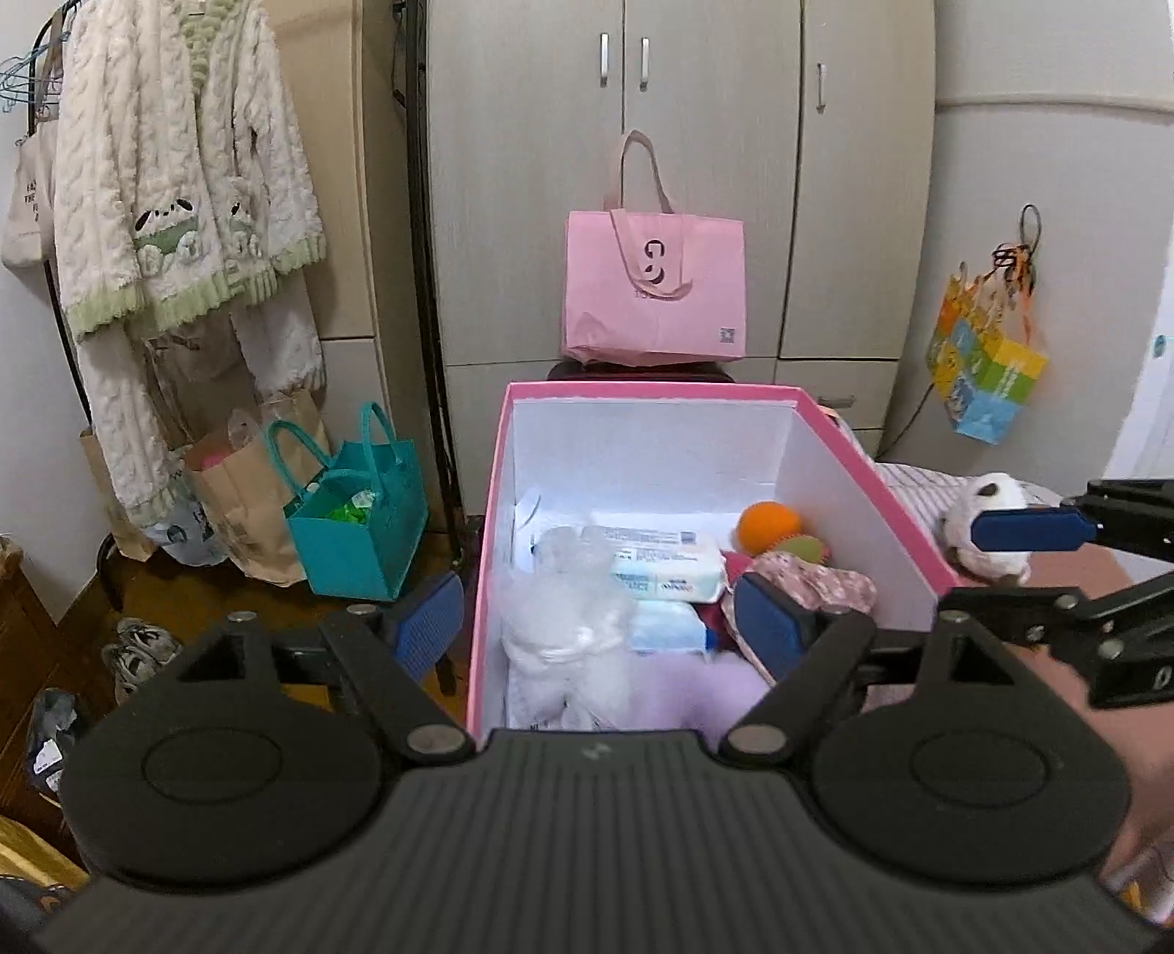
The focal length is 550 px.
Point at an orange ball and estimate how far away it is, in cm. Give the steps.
Location: (768, 521)
Edge pixels: (737, 540), (792, 510)
Size in pixels = √((792 − 737)² + (540 − 510)²) = 63 px
Real size ≈ 4.3 cm
Depth = focal length × real size ÷ size in pixels = 550 × 4.3 ÷ 63 = 37.5 cm
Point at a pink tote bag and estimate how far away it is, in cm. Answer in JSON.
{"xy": [654, 286], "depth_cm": 91.7}
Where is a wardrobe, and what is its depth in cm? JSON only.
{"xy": [789, 117], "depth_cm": 87.2}
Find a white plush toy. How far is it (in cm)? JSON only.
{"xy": [992, 492], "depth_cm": 34.3}
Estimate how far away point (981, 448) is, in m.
0.90
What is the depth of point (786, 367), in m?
1.16
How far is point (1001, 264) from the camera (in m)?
0.73
